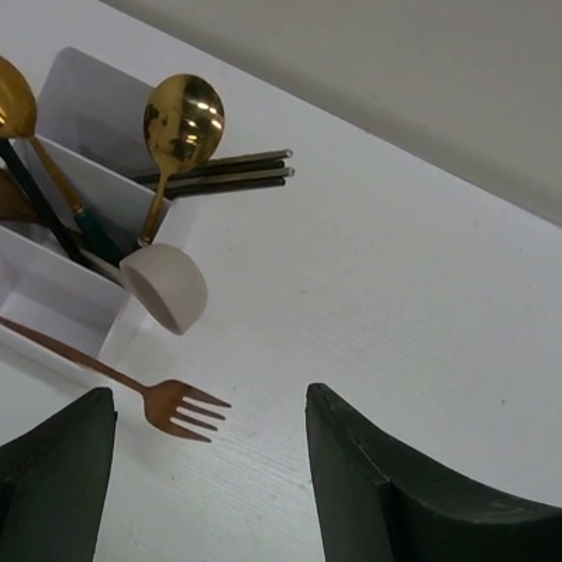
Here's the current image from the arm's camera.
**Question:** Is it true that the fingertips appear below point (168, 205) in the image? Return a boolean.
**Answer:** true

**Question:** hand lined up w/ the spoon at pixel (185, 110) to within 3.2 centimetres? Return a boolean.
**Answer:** true

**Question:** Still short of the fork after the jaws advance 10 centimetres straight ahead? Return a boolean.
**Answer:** false

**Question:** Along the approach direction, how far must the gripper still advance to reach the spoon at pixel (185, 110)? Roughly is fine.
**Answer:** 17 centimetres

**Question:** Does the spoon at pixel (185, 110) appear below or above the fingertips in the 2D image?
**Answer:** above

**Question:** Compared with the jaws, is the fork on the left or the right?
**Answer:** left

